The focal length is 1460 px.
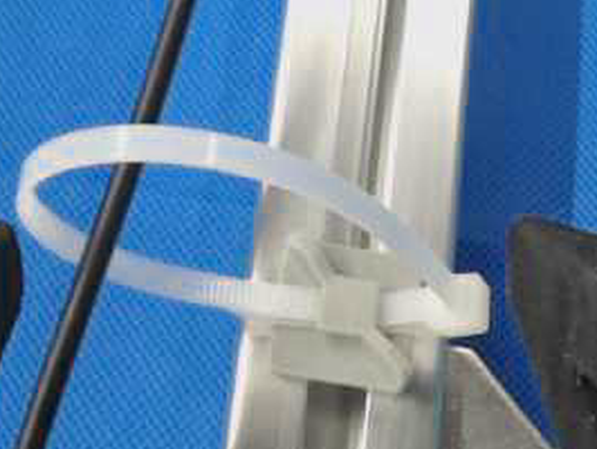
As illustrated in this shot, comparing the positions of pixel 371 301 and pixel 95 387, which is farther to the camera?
pixel 95 387

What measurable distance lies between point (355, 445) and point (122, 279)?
0.04m

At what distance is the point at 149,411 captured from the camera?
23.1 centimetres

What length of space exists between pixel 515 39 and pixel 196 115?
5.9cm

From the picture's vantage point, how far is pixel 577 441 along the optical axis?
0.14m

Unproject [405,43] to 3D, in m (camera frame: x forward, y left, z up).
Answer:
(0.228, -0.017, 0.028)

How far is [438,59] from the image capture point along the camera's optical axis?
0.23 m

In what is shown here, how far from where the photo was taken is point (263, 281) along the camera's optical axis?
203 mm

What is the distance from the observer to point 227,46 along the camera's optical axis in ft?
0.85

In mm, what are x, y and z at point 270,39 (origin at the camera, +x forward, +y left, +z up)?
(259, 5, 33)

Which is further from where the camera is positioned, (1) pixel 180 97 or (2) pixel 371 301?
(1) pixel 180 97

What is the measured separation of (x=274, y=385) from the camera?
8.04 inches

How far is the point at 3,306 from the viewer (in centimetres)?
15.2

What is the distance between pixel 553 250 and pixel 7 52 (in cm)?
14.0

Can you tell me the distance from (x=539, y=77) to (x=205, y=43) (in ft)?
0.20

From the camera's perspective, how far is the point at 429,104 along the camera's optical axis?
222 millimetres

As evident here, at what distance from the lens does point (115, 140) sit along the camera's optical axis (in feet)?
0.53

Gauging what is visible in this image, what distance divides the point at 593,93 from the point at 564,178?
0.72 inches

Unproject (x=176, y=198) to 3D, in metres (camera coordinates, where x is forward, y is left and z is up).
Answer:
(0.246, 0.021, 0.004)

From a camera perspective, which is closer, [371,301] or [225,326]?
[371,301]
